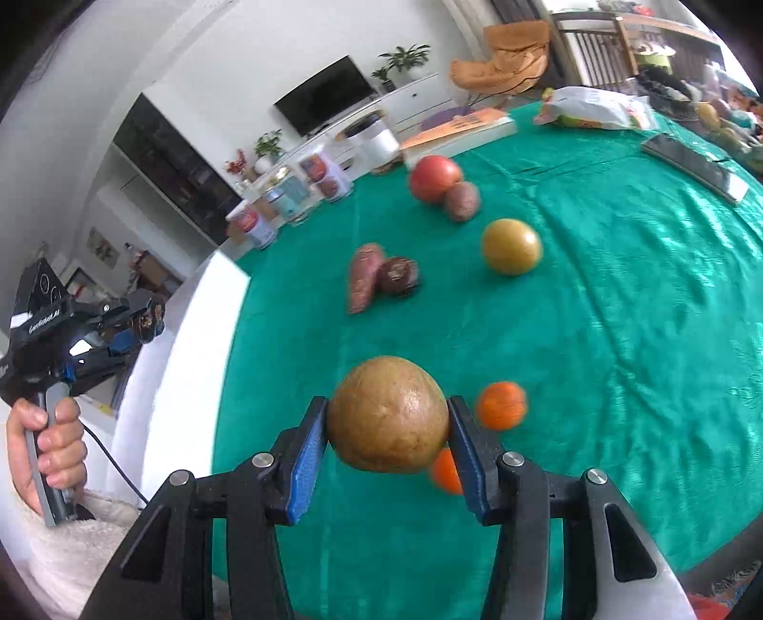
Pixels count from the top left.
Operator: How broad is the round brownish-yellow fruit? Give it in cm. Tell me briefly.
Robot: From the image, the width of the round brownish-yellow fruit is estimated at 4.4 cm.
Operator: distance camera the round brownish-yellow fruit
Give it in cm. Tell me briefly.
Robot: The camera sees the round brownish-yellow fruit at a depth of 9.4 cm.
